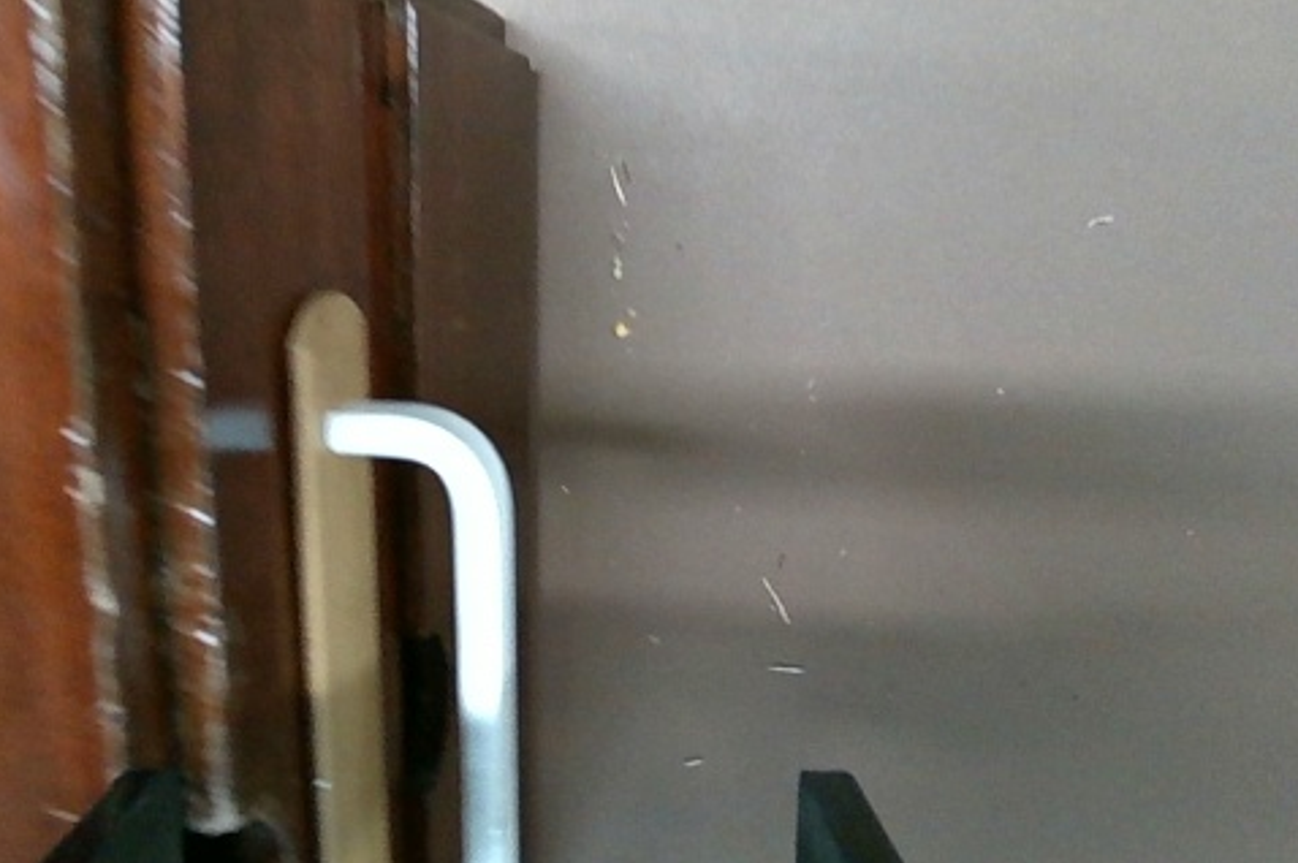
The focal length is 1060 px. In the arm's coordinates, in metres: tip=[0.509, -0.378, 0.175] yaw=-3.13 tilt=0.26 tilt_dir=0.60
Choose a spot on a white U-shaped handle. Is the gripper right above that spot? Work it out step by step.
White U-shaped handle: at (481, 658)
Where the gripper would land: (648, 462)
Offset right in the picture ≈ -0.010 m
Offset up in the picture ≈ 0.008 m (measured parallel to the ground, though from here the point appears below the landing spot)
Picture right, in the arm's axes = (cos(yaw), sin(yaw)) = (cos(-3.13), sin(-3.13)) = (-1.000, -0.012)
Picture up, in the arm's axes = (-sin(yaw), cos(yaw)) = (0.012, -1.000)
Move = offset right * picture right + offset up * picture up = -0.010 * (-1.000, -0.012) + 0.008 * (0.012, -1.000) = (0.010, -0.008) m
Goal = tip + move = (0.509, -0.378) + (0.010, -0.008) = (0.519, -0.386) m
Distance to move = sqrt(0.010^2 + (-0.008)^2) = 0.013 m
Lined up (within 0.02 m)? 0.013 < 0.02, so yes
